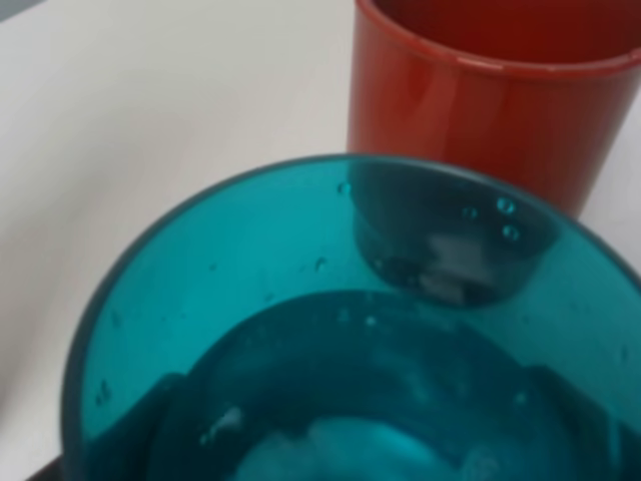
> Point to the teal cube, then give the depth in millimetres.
I can't tell, because I don't see any teal cube.
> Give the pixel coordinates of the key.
I'd need a view that shows the key, and this one doesn't.
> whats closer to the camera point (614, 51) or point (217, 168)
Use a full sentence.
Of point (614, 51) and point (217, 168), the lower depth value goes to point (614, 51).
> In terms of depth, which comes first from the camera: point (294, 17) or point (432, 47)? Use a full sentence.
Of point (294, 17) and point (432, 47), the shallower in depth is point (432, 47).
